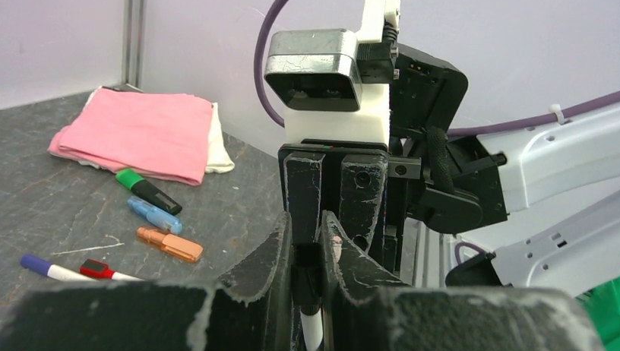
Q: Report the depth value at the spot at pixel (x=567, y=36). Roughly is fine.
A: 19 inches
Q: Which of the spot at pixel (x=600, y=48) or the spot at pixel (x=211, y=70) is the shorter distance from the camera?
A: the spot at pixel (x=600, y=48)
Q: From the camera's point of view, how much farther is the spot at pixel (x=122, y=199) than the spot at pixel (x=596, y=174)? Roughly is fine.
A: 8 inches
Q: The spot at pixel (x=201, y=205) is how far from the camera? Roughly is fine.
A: 19 inches
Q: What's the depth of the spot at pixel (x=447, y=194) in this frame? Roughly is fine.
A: 9 inches
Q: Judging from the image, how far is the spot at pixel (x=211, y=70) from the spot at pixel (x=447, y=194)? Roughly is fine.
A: 24 inches
